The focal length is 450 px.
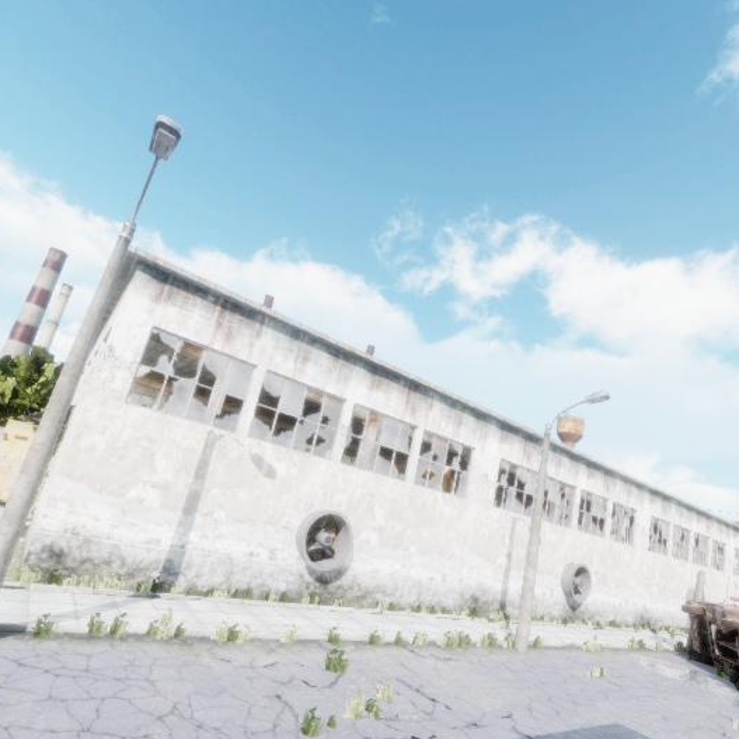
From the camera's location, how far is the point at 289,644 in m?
11.6

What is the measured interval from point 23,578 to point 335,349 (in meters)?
12.3

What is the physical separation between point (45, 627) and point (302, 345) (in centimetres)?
1154

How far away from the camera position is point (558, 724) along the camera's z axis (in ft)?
34.0

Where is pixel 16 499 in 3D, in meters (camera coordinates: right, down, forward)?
(-6.85, 2.55, 8.47)

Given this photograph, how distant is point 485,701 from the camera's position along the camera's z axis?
1061cm

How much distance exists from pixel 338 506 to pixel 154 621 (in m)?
8.54

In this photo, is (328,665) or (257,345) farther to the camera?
(257,345)

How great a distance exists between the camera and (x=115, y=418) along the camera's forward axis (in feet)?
44.6

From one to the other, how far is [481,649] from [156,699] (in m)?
12.0

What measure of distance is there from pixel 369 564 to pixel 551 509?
730 inches

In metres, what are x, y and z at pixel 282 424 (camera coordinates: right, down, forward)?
(-6.53, 4.21, 33.23)

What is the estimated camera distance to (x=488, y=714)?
10.0 meters

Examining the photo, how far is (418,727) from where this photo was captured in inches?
338

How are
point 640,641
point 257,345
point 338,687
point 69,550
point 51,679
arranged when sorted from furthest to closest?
point 640,641
point 257,345
point 69,550
point 338,687
point 51,679

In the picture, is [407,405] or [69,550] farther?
[407,405]

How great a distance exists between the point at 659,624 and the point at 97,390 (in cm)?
3975

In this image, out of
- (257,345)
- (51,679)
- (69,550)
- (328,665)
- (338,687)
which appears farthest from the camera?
(257,345)

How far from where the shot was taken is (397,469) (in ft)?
106

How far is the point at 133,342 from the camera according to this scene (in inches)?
558

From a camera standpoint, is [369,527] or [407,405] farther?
[407,405]

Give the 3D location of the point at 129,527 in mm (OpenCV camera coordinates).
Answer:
(-7361, 4902, 13397)

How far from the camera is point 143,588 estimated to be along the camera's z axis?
1313 cm
